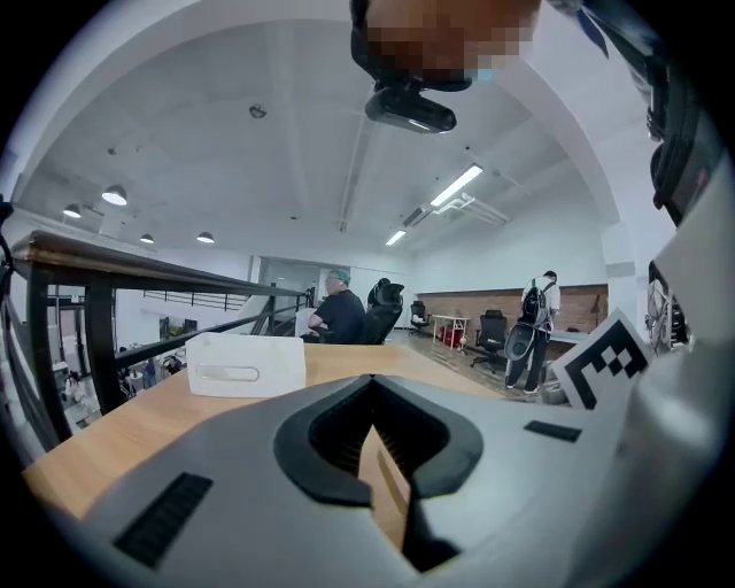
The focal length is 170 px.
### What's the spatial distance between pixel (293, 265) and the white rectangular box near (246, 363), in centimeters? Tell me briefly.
The distance of pixel (293, 265) from the white rectangular box near (246, 363) is about 612.9 centimeters.

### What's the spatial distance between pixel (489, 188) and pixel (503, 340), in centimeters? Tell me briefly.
The distance of pixel (489, 188) from pixel (503, 340) is about 274.2 centimeters.

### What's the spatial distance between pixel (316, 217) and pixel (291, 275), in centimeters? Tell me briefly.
The distance of pixel (316, 217) from pixel (291, 275) is about 218.6 centimeters.

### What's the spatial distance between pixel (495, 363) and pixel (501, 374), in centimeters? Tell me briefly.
The distance of pixel (495, 363) from pixel (501, 374) is about 47.5 centimeters.

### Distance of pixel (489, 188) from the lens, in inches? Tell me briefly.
Looking through the camera, pixel (489, 188) is about 99.4 inches away.

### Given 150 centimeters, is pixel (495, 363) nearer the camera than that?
nope

